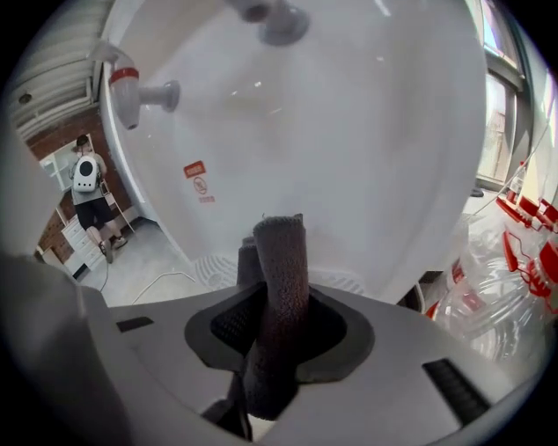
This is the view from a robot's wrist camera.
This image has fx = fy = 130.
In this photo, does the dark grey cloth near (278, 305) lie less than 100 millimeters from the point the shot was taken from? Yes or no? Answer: Yes
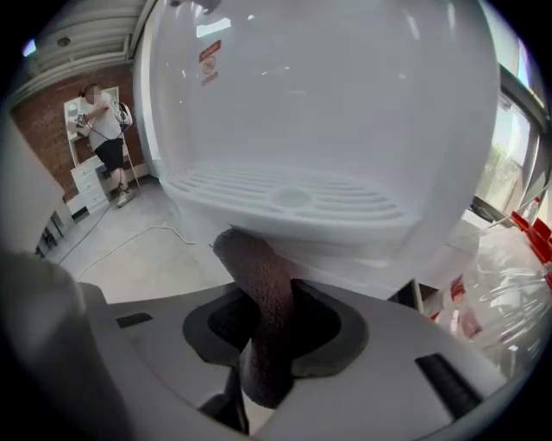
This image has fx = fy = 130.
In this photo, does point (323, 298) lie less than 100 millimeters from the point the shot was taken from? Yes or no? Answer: Yes
